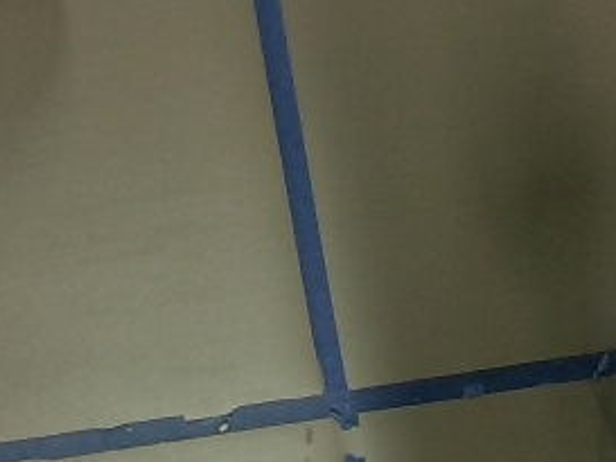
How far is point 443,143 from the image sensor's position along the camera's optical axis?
0.405 metres

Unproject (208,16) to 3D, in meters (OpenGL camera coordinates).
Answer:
(-0.037, 0.081, -0.410)

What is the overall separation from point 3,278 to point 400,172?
16.2 cm

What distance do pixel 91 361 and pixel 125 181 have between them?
73 mm

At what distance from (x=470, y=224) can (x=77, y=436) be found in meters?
0.179

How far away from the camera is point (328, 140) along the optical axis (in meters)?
0.409

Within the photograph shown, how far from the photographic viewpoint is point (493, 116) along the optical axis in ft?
1.324

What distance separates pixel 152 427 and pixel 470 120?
175 millimetres

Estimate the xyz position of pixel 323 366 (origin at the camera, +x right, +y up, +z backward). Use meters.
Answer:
(0.006, -0.054, -0.414)

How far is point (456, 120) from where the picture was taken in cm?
40.4

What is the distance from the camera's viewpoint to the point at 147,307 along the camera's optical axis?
16.46 inches

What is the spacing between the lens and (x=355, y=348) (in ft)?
1.353

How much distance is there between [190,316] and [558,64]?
173 mm

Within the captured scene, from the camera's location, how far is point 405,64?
405mm

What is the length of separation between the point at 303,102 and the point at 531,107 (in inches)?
3.44

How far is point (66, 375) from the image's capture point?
0.422 m

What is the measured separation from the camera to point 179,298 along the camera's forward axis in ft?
1.368

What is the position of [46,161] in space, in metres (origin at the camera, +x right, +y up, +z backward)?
(-0.101, 0.027, -0.418)
